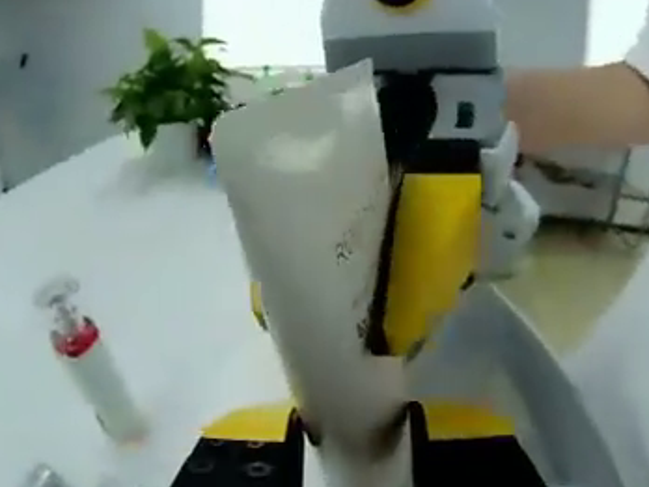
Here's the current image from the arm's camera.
The spot at pixel (68, 422) or the spot at pixel (588, 174), farther from camera?
spot at pixel (588, 174)

From the camera, how far is the spot at pixel (97, 19), in meters? Leave out the unit.
2.02

Which of these is closer to the viewer: the spot at pixel (66, 400) or the spot at pixel (84, 12)?
spot at pixel (66, 400)

Please report the distance between the lens and the spot at pixel (370, 474). (in meters) Leave out the unit.
0.10

Not the pixel distance, the real one: how far is the spot at pixel (370, 474) from the spot at pixel (66, 400), in meters? Leave out the unit.
0.40

please estimate depth for the spot at pixel (55, 47)
(in meters) Leave out the unit.
2.11

